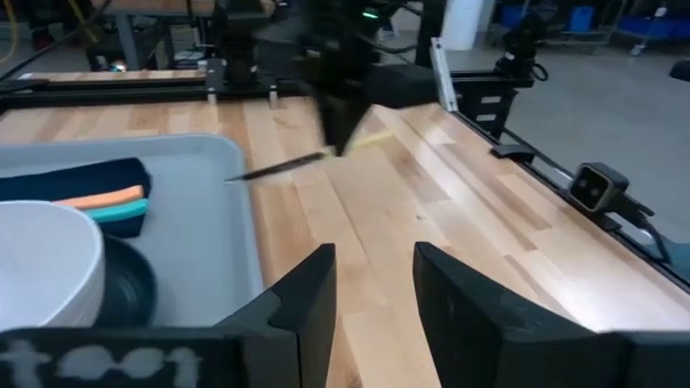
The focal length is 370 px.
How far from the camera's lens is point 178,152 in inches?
19.30

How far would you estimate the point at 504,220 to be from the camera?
1.378 feet

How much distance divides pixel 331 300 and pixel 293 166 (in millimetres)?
415

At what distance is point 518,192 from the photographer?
473 millimetres

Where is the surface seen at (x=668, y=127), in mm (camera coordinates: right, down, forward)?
(2660, -549, 3002)

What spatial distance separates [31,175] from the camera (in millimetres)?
402

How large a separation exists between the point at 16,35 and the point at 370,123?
421.8 cm

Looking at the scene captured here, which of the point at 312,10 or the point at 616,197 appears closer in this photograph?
the point at 312,10

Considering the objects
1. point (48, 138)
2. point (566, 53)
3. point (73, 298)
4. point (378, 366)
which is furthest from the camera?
point (566, 53)

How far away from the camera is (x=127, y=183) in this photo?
16.05 inches

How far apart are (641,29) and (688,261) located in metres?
5.862

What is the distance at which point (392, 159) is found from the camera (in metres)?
0.526

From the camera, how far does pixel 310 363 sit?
0.209 feet

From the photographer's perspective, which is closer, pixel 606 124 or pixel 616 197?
pixel 616 197

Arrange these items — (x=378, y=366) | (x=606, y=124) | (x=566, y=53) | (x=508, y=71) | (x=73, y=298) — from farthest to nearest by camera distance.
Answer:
(x=566, y=53)
(x=606, y=124)
(x=508, y=71)
(x=378, y=366)
(x=73, y=298)

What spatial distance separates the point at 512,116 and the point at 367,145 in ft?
9.282

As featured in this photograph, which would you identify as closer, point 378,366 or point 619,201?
point 378,366

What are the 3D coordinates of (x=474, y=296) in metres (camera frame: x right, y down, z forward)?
(0.025, 0.020, 0.071)

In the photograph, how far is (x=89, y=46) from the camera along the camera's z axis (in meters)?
2.286

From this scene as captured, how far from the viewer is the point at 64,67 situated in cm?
285.6

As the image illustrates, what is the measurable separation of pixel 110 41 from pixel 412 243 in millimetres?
2698

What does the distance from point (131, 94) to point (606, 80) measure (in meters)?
4.806

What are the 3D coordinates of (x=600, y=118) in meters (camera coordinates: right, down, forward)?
(2.147, -0.639, 3.080)
